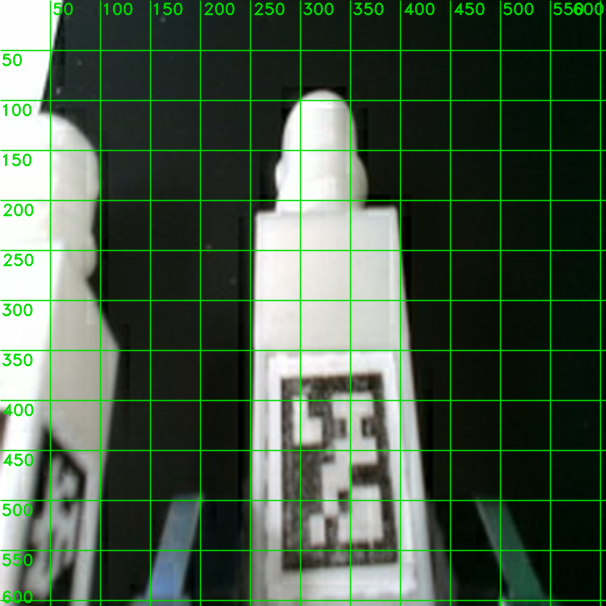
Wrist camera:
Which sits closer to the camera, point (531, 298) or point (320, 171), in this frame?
point (320, 171)
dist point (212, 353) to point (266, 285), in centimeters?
3.8
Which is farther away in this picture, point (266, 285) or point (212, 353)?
point (212, 353)
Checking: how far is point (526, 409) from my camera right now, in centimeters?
11.1
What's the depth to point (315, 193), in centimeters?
9.0
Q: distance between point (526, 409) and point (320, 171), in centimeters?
6.5
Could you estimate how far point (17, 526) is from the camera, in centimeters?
7.3
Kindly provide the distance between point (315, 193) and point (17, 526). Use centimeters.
6.4
